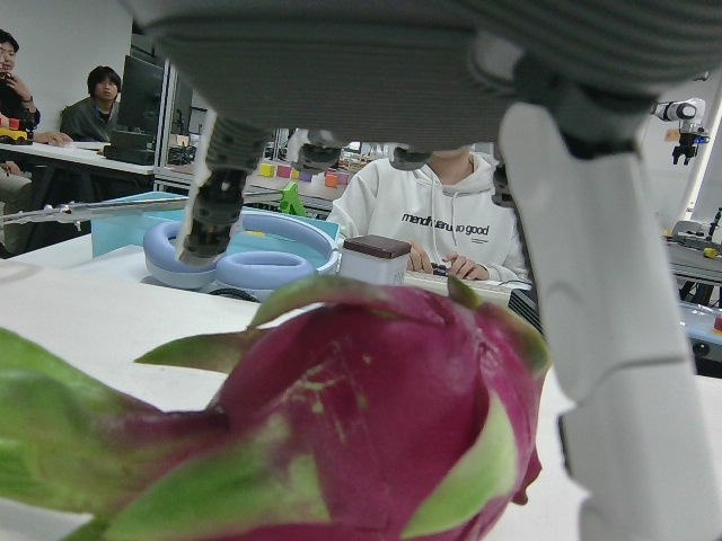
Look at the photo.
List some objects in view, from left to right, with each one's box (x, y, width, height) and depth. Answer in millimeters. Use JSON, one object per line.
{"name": "light blue plastic bin", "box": [91, 192, 247, 75], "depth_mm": 641}
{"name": "light blue plastic ring", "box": [143, 221, 72, 52], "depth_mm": 510}
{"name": "light blue plastic ring", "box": [217, 251, 99, 39], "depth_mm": 485}
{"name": "white container brown lid", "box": [343, 234, 68, 25], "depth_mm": 584}

